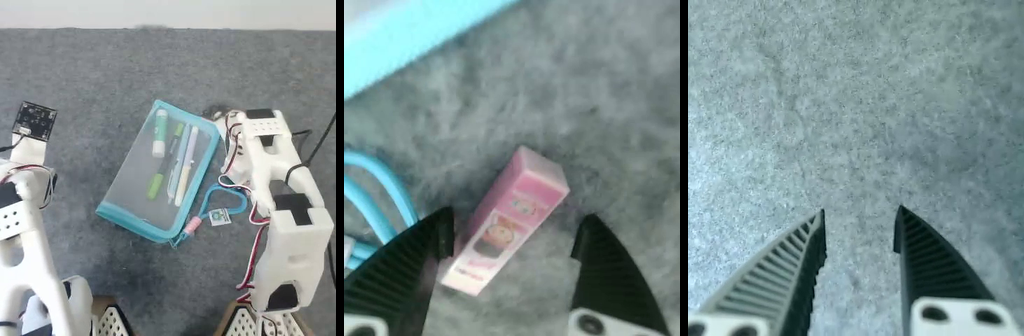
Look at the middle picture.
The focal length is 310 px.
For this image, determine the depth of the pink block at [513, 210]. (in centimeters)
10.2
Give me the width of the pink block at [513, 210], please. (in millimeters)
21
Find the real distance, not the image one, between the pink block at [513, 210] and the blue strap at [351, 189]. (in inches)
2.3
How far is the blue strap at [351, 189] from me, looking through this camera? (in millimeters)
112
